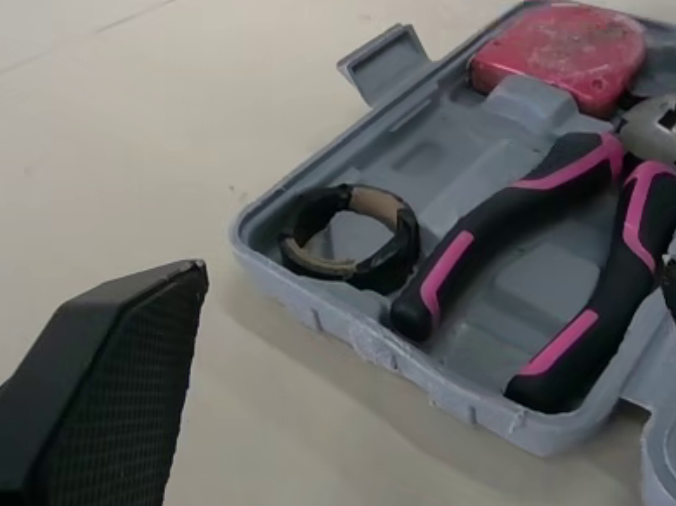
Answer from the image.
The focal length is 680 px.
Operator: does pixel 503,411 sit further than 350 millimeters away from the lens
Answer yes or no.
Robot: no
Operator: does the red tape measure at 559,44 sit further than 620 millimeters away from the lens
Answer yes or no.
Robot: no
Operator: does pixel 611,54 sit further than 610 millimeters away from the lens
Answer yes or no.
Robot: no
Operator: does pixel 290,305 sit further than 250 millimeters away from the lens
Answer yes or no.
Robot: no
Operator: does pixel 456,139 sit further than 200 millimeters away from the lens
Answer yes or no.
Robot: yes
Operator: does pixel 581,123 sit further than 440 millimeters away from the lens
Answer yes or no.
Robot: no
